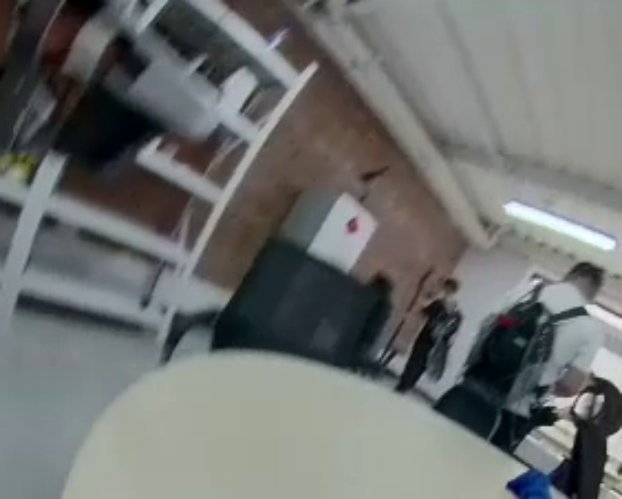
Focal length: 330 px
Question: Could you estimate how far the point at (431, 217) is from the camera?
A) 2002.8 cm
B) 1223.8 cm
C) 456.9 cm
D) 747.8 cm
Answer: C

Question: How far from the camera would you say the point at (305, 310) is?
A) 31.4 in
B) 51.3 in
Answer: B

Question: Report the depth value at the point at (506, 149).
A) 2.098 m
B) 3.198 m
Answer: B

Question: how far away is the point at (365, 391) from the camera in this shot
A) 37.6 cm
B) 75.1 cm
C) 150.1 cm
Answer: B

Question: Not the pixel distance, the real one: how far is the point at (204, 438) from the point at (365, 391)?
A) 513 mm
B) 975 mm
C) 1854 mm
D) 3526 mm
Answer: A

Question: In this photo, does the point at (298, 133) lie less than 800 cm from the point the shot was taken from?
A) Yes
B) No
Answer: A

